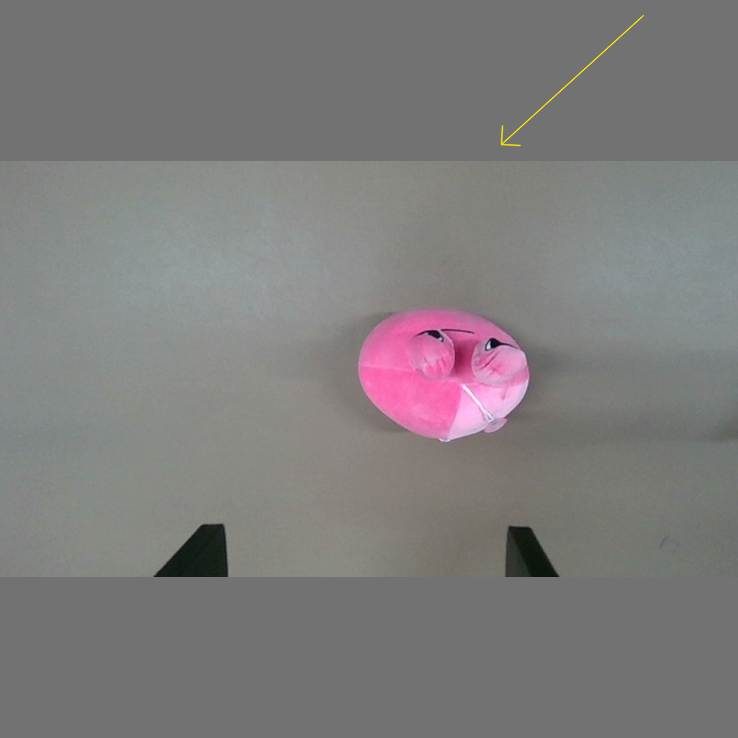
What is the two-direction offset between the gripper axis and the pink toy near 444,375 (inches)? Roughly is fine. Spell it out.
Two inches to the right / two inches up

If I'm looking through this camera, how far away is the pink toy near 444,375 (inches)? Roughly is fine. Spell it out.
Seventeen inches

